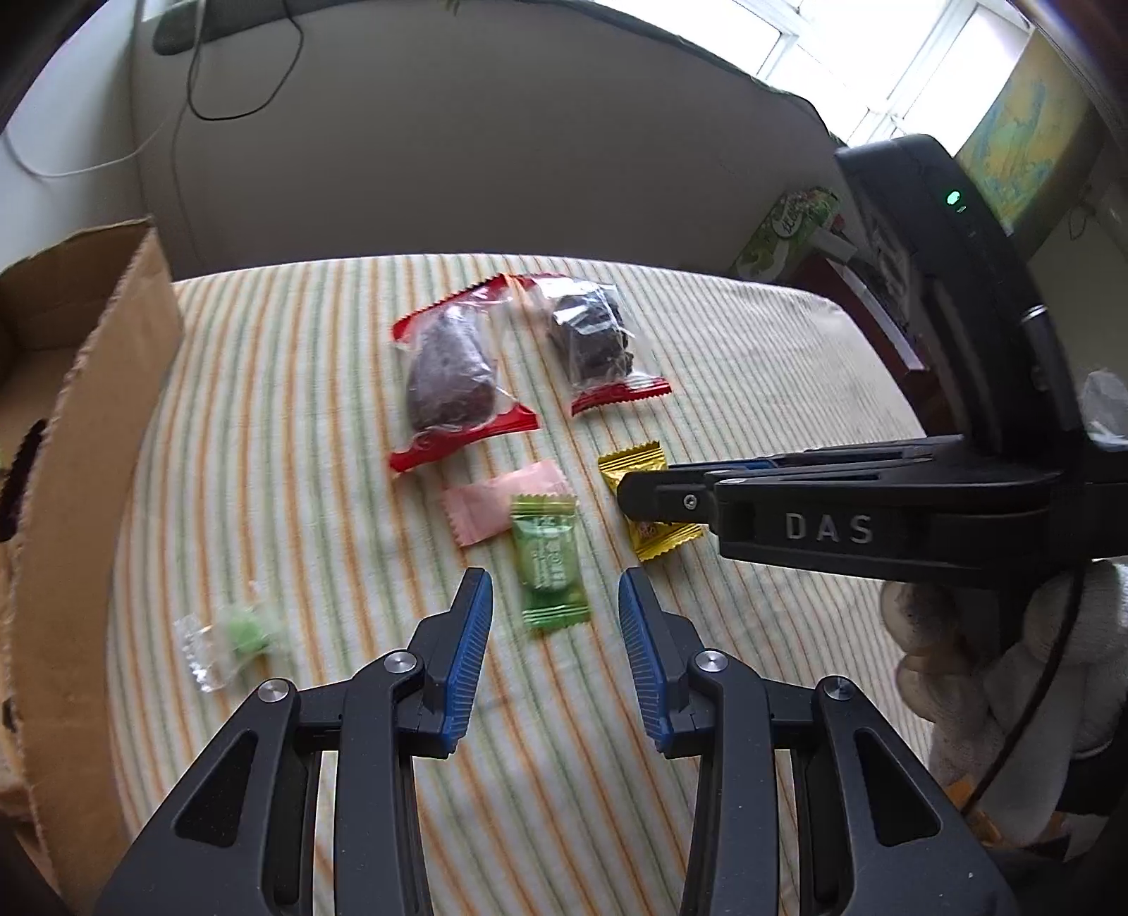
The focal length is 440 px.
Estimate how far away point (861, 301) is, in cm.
62.2
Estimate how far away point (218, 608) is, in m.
0.10
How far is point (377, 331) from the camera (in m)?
0.18
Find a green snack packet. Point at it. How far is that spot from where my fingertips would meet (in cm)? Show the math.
Where the fingertips would meet: at (554, 582), depth ≈ 13.1 cm
Green snack packet: at (554, 592), depth ≈ 14.6 cm
Ahead = object depth − fingertip depth = 14.6 − 13.1 = 1.5 cm
Right of the fingertips ≈ 0.0 cm
Down from the fingertips ≈ 0.8 cm
Straight-line distance = √(ahead² + right² + down²) = √(1.5² + 0.0² + 0.8²) = 1.7 cm
